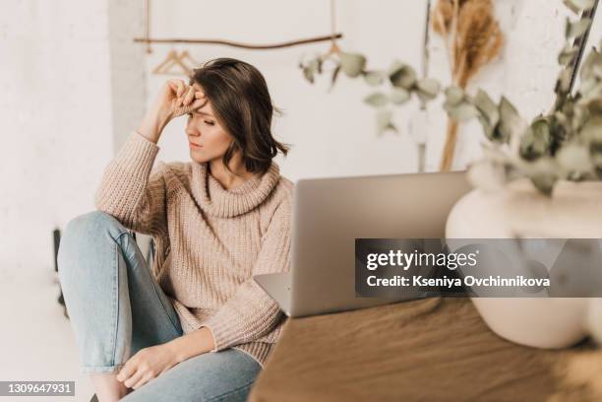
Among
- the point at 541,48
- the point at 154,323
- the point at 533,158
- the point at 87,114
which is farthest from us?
the point at 87,114

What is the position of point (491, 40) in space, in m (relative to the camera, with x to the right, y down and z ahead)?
(0.78, -0.66, 2.31)

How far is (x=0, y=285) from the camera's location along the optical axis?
8.50ft

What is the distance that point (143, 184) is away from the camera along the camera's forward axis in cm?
120

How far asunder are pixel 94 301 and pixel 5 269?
184 centimetres

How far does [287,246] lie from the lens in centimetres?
123

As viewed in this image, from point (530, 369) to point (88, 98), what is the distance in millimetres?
2237

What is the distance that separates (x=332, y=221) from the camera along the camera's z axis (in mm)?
688

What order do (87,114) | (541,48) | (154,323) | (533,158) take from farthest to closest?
(87,114)
(541,48)
(154,323)
(533,158)

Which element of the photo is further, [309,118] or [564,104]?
[309,118]

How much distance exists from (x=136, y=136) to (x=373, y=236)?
2.37 ft

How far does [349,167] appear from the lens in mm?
2584

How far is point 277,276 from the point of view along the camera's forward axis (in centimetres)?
89

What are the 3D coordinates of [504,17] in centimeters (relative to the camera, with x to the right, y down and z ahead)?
(84, -76, 233)

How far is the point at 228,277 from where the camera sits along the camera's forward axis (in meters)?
1.26

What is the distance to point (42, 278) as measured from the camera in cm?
263

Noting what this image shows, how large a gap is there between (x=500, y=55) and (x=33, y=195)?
2162mm

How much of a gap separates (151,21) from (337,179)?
222 cm

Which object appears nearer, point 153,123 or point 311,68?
point 311,68

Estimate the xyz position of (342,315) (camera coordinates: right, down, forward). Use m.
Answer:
(0.05, 0.14, 0.68)

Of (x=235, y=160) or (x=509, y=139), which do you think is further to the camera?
(x=235, y=160)

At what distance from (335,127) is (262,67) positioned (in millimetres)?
439

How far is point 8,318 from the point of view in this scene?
2.18 m
